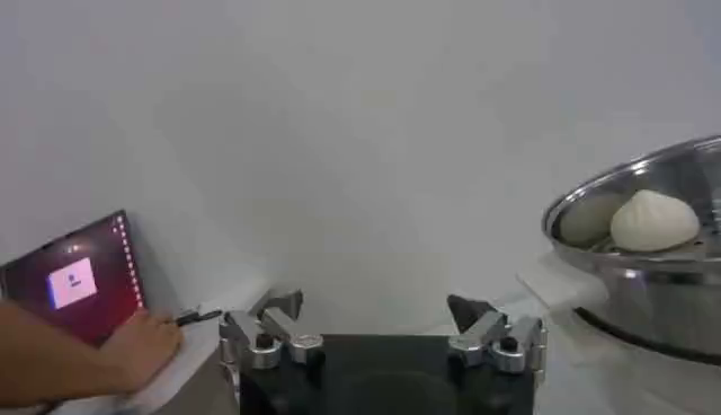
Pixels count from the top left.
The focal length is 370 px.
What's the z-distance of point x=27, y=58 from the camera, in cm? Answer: 71.9 centimeters
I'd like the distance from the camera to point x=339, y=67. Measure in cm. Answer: 62.8 centimeters
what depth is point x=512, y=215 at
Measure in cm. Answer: 64.6 centimeters
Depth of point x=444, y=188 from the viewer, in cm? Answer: 65.2 centimeters
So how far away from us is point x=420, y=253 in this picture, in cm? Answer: 68.8 centimeters
